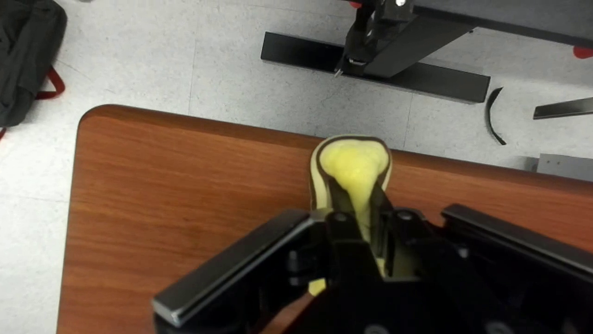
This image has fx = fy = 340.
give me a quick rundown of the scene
A black gripper is over a wood-finish tabletop, at a yellow item with a dark outline and a pale border. Beyond the table edge is a light tiled floor with black metal furniture legs. A dark bag with red straps is off to one side.
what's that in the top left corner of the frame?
It looks like a black fabric bag with red straps, lying on the floor.
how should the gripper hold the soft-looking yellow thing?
Gently, with a light squeeze.
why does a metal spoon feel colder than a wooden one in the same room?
Metal conducts heat away from your hand faster, so it feels colder even at the same temperature.
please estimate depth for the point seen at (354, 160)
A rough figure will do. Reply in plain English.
The photo places the point seen at (354, 160) at a depth of 18 centimeters.
